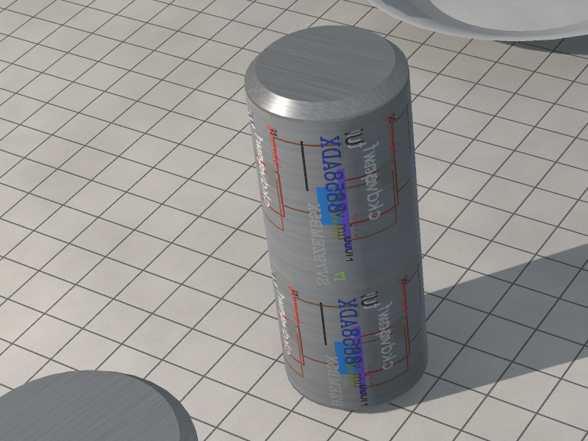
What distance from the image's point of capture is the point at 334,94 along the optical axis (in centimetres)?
49.5

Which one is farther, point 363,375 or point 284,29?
point 284,29

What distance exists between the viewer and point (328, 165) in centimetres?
50.2

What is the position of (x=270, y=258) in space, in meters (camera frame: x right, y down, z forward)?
(-0.008, 0.013, 0.549)

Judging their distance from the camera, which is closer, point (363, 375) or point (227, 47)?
point (363, 375)

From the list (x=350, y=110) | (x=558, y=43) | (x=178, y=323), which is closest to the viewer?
(x=350, y=110)

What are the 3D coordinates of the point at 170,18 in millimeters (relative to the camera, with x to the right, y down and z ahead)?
(-62, -102, 805)

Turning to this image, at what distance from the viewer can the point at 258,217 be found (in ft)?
2.195

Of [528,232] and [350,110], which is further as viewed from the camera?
[528,232]

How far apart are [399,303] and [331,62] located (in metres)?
0.090

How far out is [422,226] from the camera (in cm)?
65.3

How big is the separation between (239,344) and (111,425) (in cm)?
20.3

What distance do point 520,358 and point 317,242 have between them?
0.356 feet

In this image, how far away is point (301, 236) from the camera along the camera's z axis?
52.4 centimetres

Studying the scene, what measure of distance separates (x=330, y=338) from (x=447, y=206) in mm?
133

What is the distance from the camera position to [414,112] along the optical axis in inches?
28.27

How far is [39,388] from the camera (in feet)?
1.381

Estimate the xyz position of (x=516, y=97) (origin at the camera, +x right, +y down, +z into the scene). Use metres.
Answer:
(0.100, -0.056, 0.719)

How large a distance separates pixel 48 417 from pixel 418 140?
1.063 ft

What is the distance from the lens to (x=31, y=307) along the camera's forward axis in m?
0.638

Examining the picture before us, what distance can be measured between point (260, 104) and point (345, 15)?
29.9 cm

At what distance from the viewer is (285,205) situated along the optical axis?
52.0cm

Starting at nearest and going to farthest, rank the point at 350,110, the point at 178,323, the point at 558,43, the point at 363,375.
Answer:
the point at 350,110 < the point at 363,375 < the point at 178,323 < the point at 558,43
